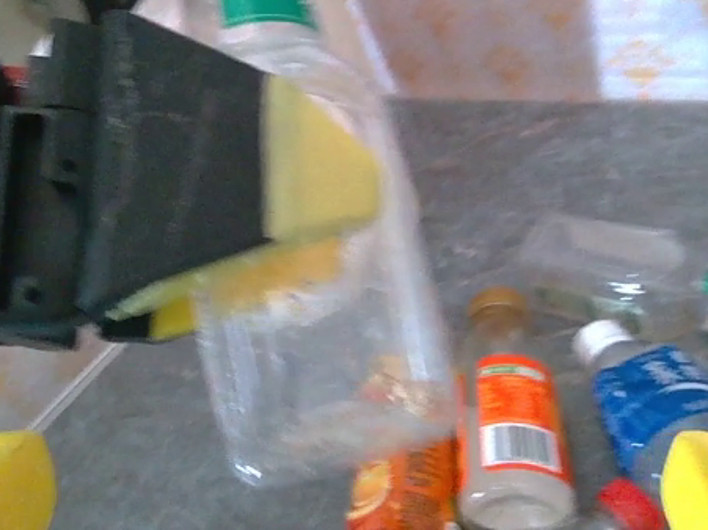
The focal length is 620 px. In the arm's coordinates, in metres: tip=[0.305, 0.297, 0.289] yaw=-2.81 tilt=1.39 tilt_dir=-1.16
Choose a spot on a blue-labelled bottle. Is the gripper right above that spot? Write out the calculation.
Blue-labelled bottle: pixel (656, 402)
Spot straight below the gripper: below the image
Offset right in the image ≈ 0.069 m
Offset up in the image ≈ 0.132 m
Image right, in the arm's axes = (cos(yaw), sin(yaw)) = (cos(-2.81), sin(-2.81)) = (-0.946, -0.326)
Image up, in the arm's axes = (-sin(yaw), cos(yaw)) = (0.326, -0.946)
Move = offset right × image right + offset up × image up = 0.069 × (-0.946, -0.326) + 0.132 × (0.326, -0.946) = (-0.022, -0.147) m
Goal = tip + move = (0.305, 0.297) + (-0.022, -0.147) = (0.283, 0.150) m
Distance to move = √((-0.022)² + (-0.147)²) = 0.149 m
Lined up (within 0.02 m)? 0.149 ≥ 0.02, so no
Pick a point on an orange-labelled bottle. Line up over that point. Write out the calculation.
Orange-labelled bottle: pixel (515, 431)
Spot straight below the gripper: below the image
Offset right in the image ≈ -0.002 m
Offset up in the image ≈ 0.136 m
Image right, in the arm's axes = (cos(yaw), sin(yaw)) = (cos(-2.81), sin(-2.81)) = (-0.946, -0.326)
Image up, in the arm's axes = (-sin(yaw), cos(yaw)) = (0.326, -0.946)
Move = offset right × image right + offset up × image up = -0.002 × (-0.946, -0.326) + 0.136 × (0.326, -0.946) = (0.046, -0.128) m
Goal = tip + move = (0.305, 0.297) + (0.046, -0.128) = (0.351, 0.169) m
Distance to move = √(0.046² + (-0.128)²) = 0.136 m
Lined up before moving (within 0.02 m)? 0.136 ≥ 0.02, so no
